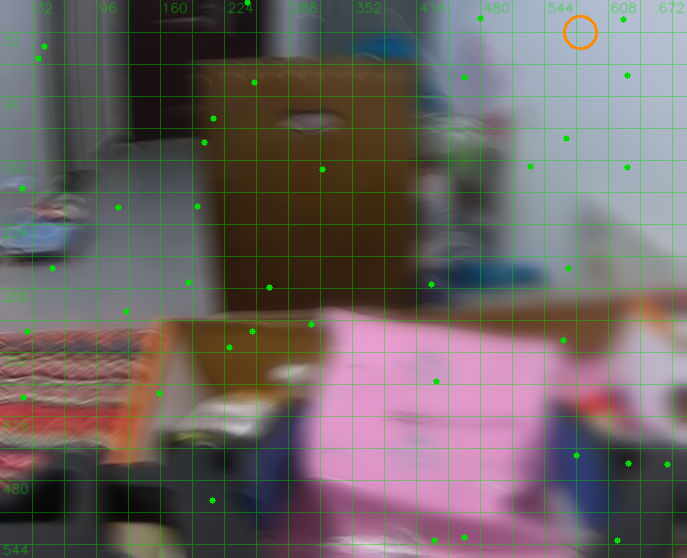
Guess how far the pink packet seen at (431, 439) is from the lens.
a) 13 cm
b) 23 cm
a)
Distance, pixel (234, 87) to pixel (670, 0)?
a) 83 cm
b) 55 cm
a)
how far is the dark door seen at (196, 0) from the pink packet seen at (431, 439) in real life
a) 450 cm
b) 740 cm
a)
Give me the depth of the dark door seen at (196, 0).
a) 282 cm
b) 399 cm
b)
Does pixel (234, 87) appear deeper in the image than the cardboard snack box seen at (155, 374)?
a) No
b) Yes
b)
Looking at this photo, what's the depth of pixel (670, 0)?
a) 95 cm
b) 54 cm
a)
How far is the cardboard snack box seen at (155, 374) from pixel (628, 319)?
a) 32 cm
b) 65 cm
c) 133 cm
a)
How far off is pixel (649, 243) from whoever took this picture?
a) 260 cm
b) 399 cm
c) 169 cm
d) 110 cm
d)
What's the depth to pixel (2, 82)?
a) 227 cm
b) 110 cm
a)
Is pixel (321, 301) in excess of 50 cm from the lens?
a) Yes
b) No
a)
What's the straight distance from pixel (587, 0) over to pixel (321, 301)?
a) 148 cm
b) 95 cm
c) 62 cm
b)
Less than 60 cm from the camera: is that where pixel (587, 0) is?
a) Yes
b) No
b)
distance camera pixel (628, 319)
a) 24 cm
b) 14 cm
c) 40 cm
c)
